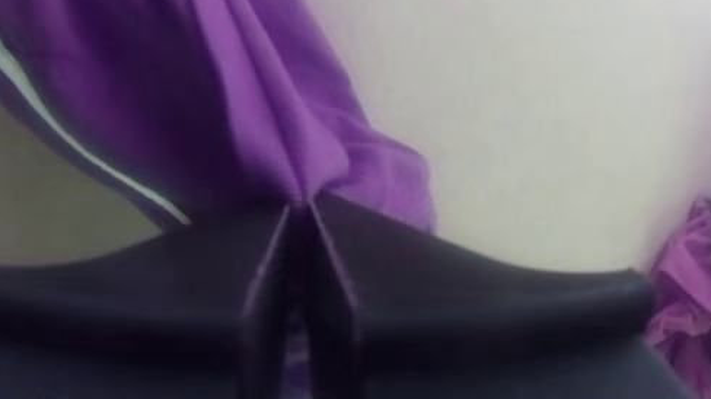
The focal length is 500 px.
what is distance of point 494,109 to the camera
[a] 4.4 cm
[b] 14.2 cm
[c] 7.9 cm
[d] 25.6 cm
[d]
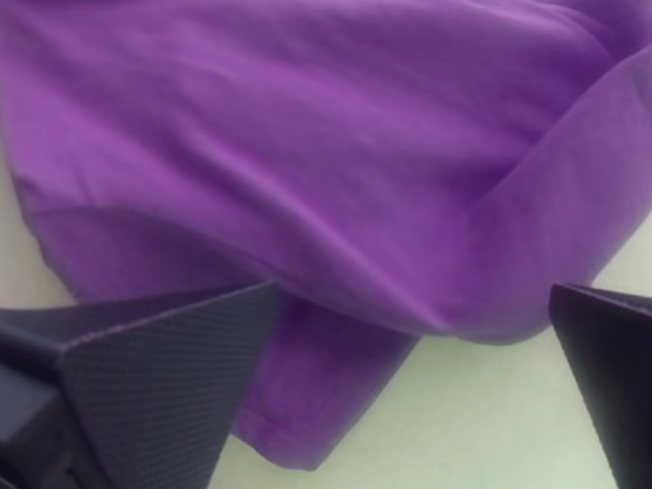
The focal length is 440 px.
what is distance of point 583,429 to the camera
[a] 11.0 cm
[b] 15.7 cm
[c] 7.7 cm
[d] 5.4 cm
[b]
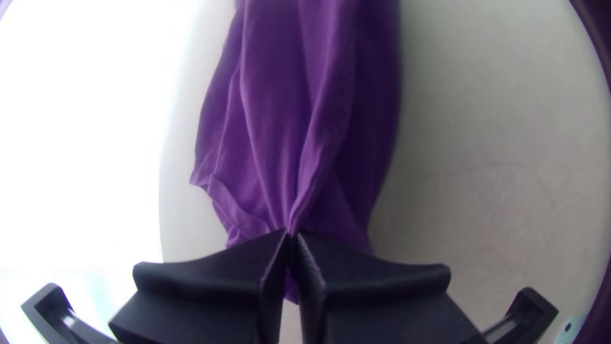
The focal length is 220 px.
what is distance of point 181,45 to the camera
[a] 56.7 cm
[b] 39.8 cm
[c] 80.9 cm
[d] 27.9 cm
[b]
